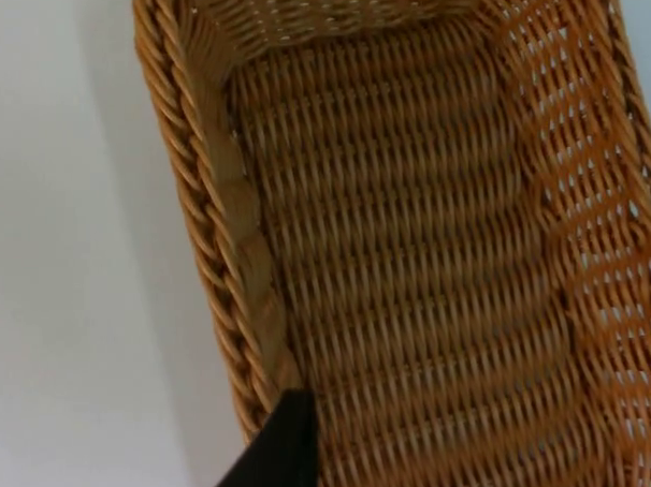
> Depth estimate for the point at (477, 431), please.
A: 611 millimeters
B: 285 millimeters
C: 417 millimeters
B
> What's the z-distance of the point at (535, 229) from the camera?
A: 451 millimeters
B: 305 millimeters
B
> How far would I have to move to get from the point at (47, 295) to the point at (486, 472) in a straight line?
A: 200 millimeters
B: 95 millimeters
A
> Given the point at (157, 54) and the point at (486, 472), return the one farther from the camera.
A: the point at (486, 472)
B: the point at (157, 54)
A
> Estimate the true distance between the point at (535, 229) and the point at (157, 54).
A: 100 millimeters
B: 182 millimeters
B
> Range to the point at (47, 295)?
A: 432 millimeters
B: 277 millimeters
B
